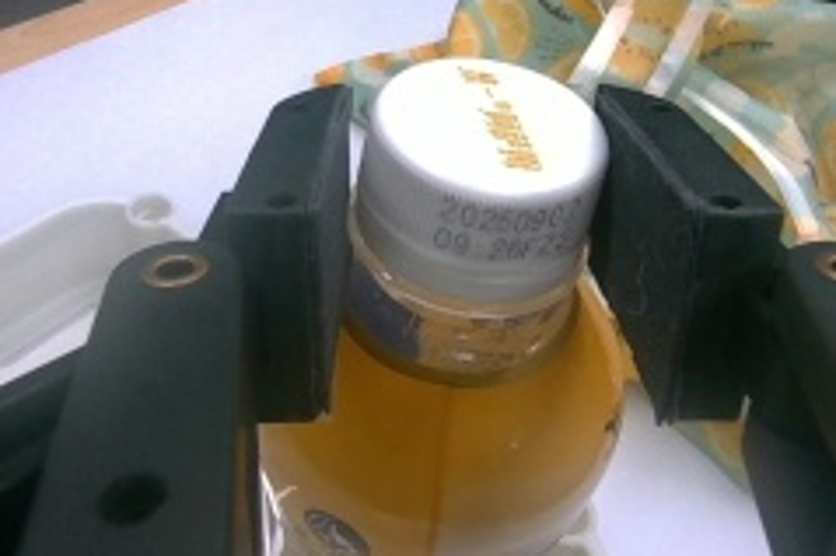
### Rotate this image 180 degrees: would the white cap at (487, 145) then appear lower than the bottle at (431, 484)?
Yes

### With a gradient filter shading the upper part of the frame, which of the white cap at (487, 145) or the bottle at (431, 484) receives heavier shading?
The white cap

